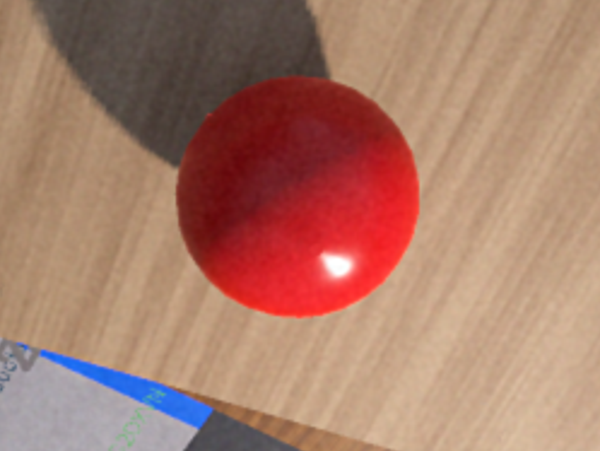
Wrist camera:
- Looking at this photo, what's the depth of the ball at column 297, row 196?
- 228 mm.
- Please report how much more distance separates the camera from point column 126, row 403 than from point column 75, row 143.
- 43 mm.
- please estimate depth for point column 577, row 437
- 356 mm.
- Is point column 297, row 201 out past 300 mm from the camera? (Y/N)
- N.
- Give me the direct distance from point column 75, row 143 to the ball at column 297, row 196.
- 86 mm.
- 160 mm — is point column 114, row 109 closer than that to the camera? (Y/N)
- N.
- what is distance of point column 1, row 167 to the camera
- 277 mm.
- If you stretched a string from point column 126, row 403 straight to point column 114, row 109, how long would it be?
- 109 mm.
